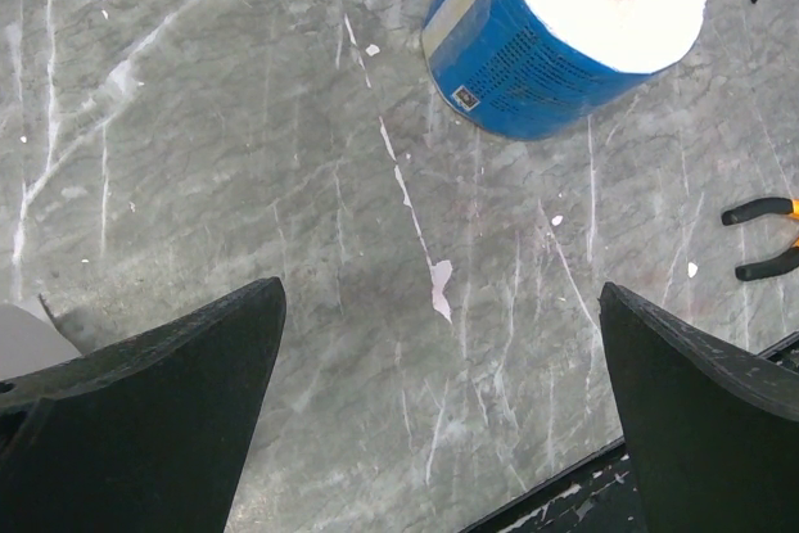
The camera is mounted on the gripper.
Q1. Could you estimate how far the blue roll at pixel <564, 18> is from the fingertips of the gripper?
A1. approx 13.7 cm

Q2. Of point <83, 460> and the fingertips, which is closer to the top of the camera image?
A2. the fingertips

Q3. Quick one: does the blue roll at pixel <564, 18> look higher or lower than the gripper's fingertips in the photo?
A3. higher

